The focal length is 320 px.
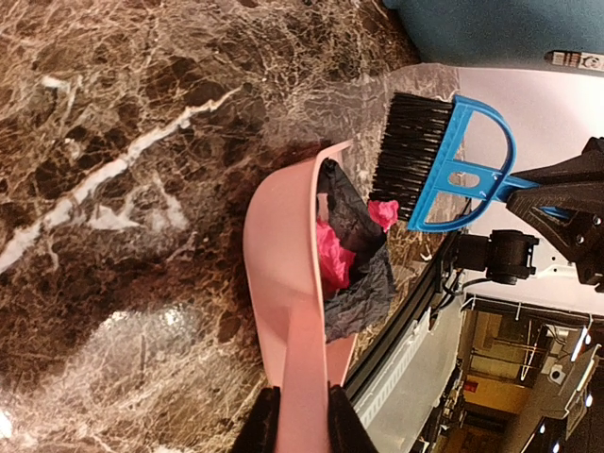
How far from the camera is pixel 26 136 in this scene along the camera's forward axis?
0.260ft

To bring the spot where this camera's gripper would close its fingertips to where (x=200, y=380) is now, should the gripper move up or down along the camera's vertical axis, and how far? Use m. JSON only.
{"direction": "down", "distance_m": 0.024}

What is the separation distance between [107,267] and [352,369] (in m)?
0.242

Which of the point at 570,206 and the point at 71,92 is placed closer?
the point at 71,92

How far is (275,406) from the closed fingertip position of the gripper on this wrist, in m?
0.017

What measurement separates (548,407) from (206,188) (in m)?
4.403

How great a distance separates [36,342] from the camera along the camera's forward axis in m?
0.086

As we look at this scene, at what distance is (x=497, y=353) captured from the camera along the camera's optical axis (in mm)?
3675

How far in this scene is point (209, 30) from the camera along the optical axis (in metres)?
0.128

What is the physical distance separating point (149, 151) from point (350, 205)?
109 mm

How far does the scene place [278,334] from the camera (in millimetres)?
137

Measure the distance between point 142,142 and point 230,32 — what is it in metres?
0.072

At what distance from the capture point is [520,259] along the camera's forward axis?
16.76 inches

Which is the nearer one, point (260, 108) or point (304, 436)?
point (304, 436)

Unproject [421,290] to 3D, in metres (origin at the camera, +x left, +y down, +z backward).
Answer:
(-0.174, 0.086, -0.415)

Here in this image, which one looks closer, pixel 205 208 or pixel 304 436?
pixel 304 436

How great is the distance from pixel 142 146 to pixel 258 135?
0.064 meters

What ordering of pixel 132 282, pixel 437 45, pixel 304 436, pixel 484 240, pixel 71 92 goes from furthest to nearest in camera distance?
1. pixel 484 240
2. pixel 437 45
3. pixel 132 282
4. pixel 71 92
5. pixel 304 436

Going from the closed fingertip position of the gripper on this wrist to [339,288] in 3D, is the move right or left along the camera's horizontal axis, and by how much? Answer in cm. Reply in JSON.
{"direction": "right", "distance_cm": 2.4}

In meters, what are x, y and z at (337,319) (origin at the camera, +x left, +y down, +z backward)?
(-0.024, 0.052, -0.177)

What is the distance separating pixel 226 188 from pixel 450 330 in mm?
686

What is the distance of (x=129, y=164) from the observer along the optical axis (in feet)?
0.366

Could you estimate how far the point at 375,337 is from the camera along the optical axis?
0.309 meters

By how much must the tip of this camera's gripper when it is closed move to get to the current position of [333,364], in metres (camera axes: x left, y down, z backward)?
(-0.023, 0.033, -0.100)

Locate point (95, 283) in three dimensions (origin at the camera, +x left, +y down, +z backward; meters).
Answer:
(0.075, 0.021, -0.105)

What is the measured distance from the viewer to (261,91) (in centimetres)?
15.9

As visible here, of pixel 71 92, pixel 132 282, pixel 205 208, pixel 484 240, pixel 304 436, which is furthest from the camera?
pixel 484 240
